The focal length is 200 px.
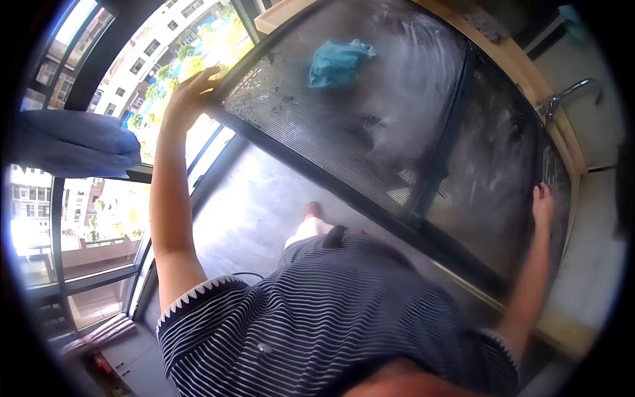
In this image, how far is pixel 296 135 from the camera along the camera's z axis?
275mm

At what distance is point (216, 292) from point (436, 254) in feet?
0.976

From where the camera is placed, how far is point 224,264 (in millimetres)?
1222

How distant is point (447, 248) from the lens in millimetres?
258

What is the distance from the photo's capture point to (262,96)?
28.1cm

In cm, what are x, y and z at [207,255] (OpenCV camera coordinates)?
(-82.8, 46.3, 127.5)

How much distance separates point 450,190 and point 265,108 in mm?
318

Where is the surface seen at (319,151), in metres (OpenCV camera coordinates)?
(-0.002, -0.054, 0.274)

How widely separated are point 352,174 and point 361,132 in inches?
2.68

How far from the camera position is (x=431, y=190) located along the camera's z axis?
278 mm

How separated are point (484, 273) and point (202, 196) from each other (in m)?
1.479

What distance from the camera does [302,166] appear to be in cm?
27.1

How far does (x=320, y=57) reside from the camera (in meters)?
0.257

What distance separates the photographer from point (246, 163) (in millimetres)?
1218

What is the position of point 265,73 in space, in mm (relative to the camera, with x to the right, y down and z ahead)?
(-92, -195, 286)

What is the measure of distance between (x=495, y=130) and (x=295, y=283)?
498 mm

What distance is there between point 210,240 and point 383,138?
4.687 feet

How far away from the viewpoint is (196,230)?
1295mm
